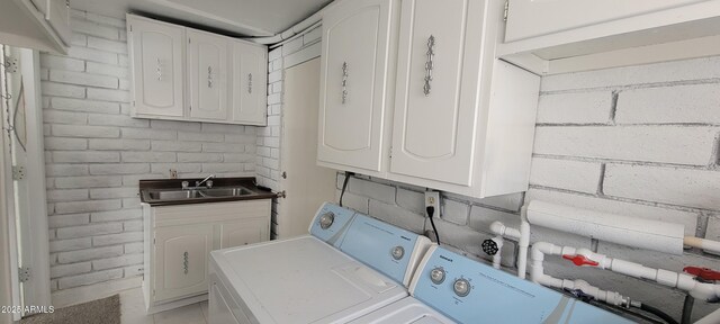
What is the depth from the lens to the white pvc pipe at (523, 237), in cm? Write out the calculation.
Edges: (526, 203), (521, 278)
Real size parallel to the image plane ≈ 24.2 cm
Apparent size = sqrt((526 - 521)^2 + (278 - 203)^2) = 75 px
Focal length ≈ 300 px
Distance from the camera = focal length * real size / apparent size = 300 * 24.2 / 75 = 96.8 cm
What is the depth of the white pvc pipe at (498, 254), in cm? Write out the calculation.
Edges: (498, 236), (498, 268)
Real size parallel to the image plane ≈ 12.1 cm
Apparent size = 268 - 236 = 32 px
Distance from the camera = focal length * real size / apparent size = 300 * 12.1 / 32 = 113.4 cm
